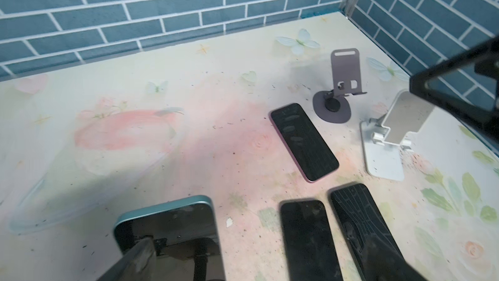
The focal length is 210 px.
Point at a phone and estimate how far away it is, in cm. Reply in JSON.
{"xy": [314, 158], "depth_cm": 37.9}
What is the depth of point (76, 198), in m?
0.313
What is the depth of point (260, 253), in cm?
29.9
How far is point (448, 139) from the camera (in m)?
0.447
